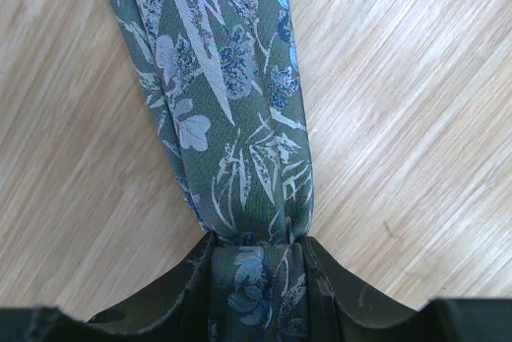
jaw tip to the fabric at (x=203, y=14) distance = 3 in
